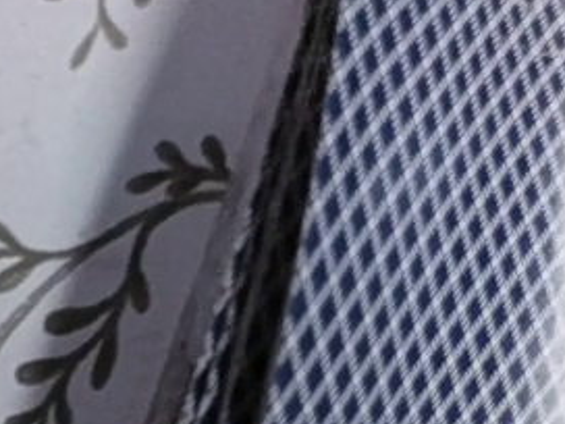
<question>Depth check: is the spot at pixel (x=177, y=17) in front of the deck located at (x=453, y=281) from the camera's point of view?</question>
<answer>No</answer>
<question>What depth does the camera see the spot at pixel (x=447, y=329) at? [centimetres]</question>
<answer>~7.2 centimetres</answer>
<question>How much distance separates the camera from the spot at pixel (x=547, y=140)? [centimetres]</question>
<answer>~7.9 centimetres</answer>
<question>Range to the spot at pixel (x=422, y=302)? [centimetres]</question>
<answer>~7.0 centimetres</answer>
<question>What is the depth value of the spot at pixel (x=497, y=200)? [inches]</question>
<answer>~2.9 inches</answer>
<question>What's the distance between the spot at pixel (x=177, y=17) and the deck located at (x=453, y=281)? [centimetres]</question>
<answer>~5.1 centimetres</answer>
